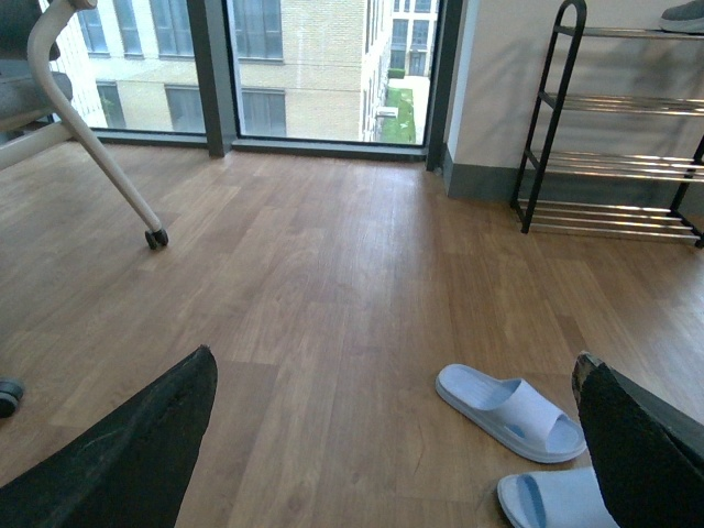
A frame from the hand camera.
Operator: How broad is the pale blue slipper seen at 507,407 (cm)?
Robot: The pale blue slipper seen at 507,407 has a width of 9.4 centimeters.
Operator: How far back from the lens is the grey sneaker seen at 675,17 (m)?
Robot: In this image, the depth of the grey sneaker seen at 675,17 is roughly 1.143 meters.
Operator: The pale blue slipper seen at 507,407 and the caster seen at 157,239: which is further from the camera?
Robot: Of the pale blue slipper seen at 507,407 and the caster seen at 157,239, the more distant from the viewpoint is the caster.
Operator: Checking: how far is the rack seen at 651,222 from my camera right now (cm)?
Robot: From the viewpoint of this photo, the rack seen at 651,222 is 128.7 centimeters away.
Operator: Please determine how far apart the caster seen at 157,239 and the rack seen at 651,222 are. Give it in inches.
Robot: A string stretched from the caster seen at 157,239 to the rack seen at 651,222 would measure 54.7 inches.
